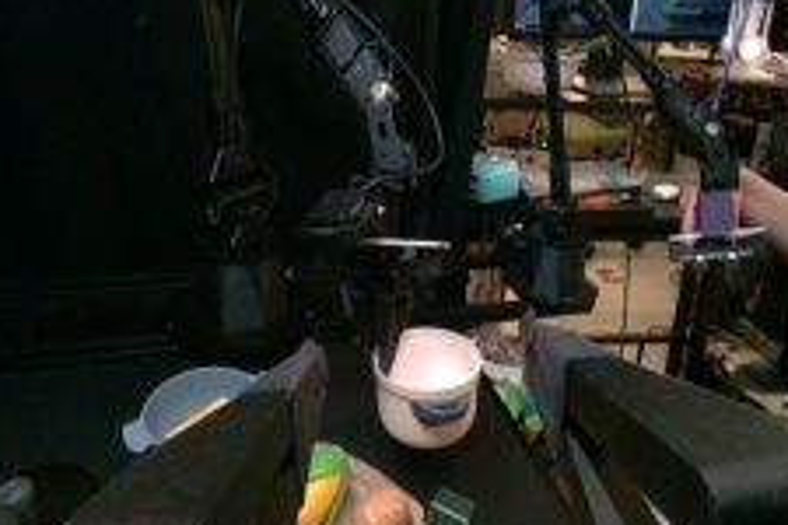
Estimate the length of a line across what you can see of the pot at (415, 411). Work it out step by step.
Actual size ≈ 13.0 cm
Opposite edges: (427, 330), (427, 446)
Size in the image = 446 - 330 = 116 px
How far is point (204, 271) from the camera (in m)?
0.635
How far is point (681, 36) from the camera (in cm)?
107.0
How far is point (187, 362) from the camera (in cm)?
69.7
